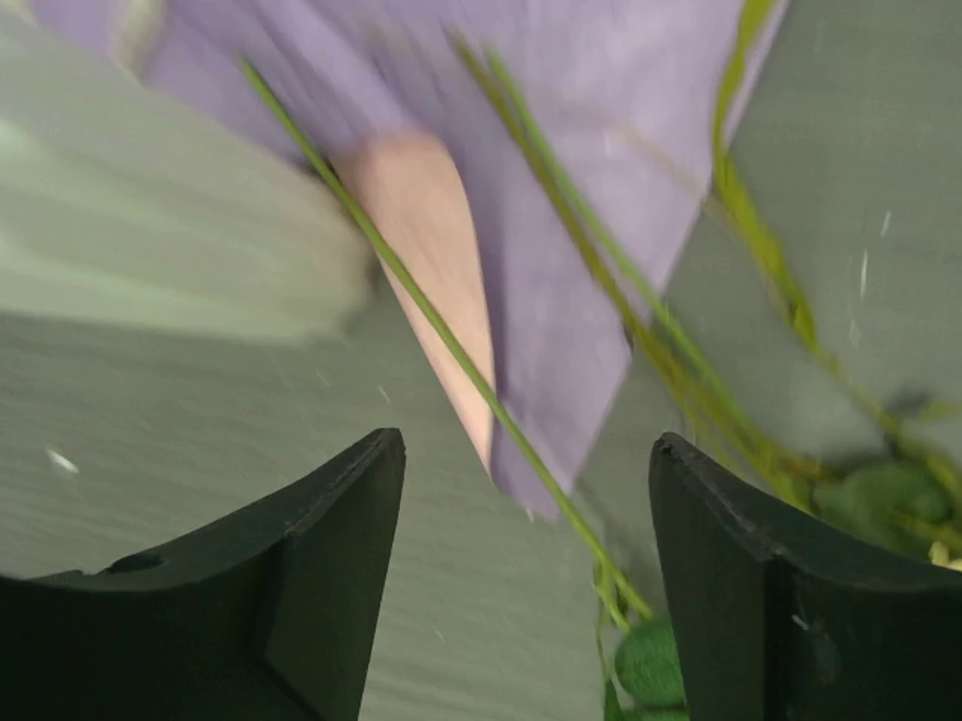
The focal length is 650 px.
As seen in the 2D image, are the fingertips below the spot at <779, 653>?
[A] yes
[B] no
[B] no
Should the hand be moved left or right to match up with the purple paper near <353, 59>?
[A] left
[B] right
[A] left
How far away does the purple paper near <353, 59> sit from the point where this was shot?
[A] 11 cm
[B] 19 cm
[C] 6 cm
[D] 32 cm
[D] 32 cm
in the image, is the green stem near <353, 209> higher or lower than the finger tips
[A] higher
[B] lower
[A] higher
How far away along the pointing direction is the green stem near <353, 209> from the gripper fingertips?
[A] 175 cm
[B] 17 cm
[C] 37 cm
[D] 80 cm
[B] 17 cm
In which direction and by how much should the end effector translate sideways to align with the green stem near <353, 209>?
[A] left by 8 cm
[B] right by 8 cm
[A] left by 8 cm
